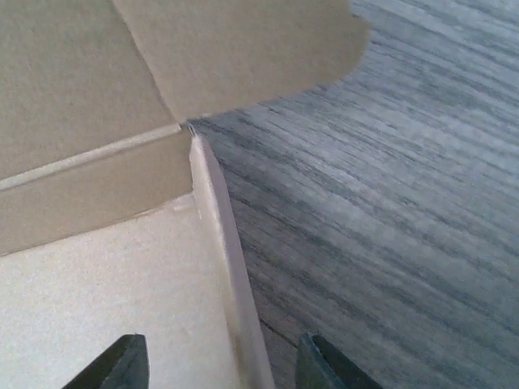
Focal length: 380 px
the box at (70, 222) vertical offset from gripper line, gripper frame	Up 0.005 m.
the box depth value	0.156 m.
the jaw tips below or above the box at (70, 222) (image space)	Below.
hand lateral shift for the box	Left 0.061 m.
